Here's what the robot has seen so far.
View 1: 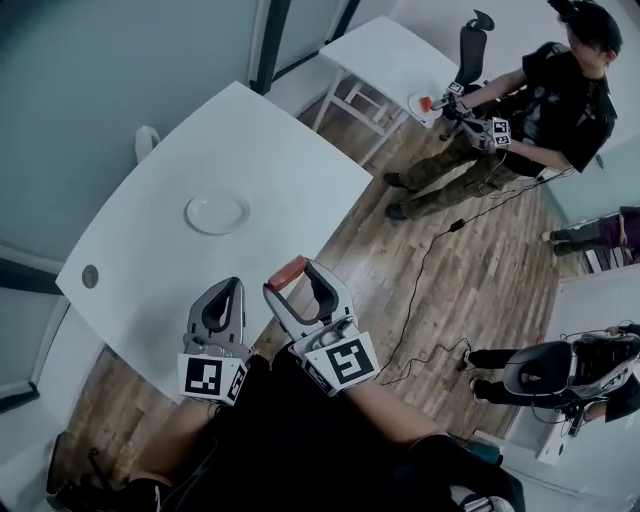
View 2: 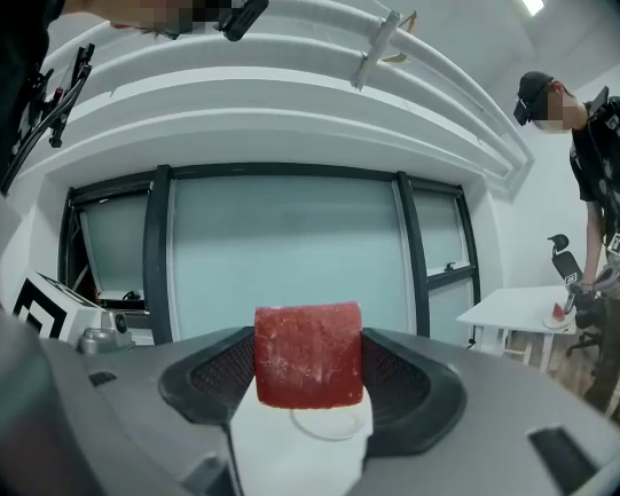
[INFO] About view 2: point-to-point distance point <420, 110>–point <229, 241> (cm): 148.0
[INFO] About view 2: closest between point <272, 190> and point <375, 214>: point <272, 190>
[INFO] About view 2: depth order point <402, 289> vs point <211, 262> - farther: point <402, 289>
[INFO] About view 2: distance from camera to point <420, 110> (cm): 85.6
